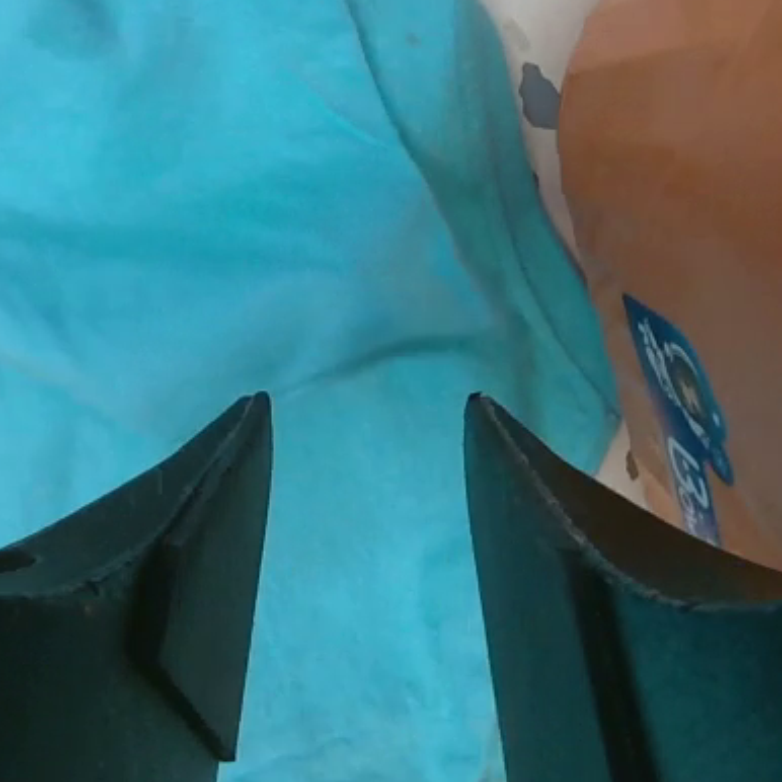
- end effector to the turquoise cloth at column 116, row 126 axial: 4 in.
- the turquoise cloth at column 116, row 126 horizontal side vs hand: Left.
